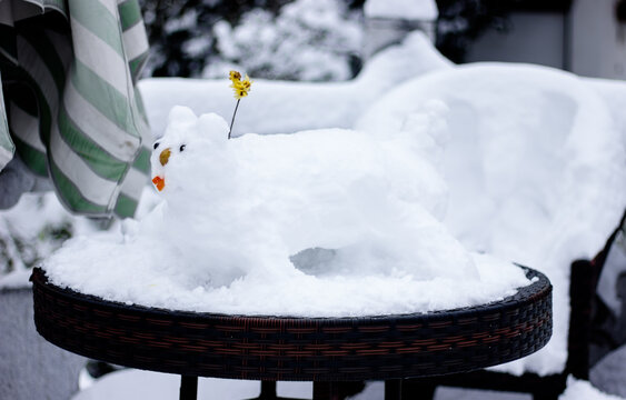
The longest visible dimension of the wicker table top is 59.0 cm.
